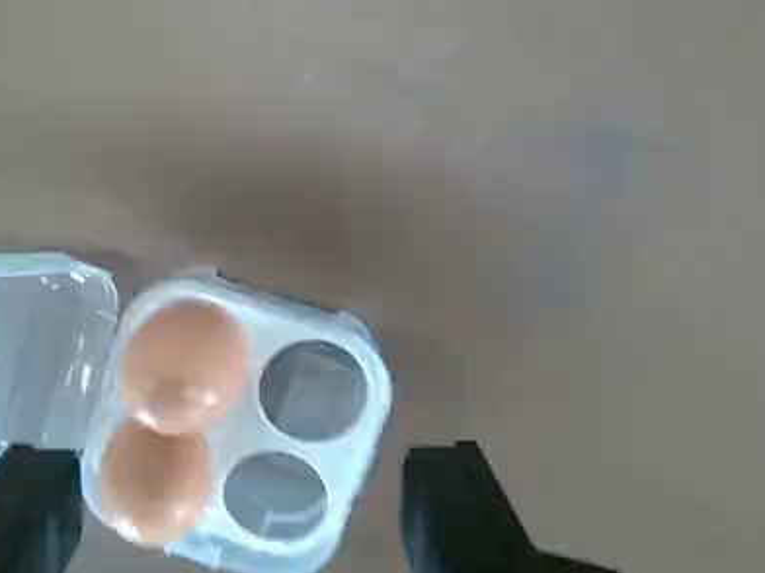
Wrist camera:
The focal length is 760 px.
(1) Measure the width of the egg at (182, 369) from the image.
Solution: Around 4.2 cm
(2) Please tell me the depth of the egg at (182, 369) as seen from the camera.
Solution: Around 25.5 cm
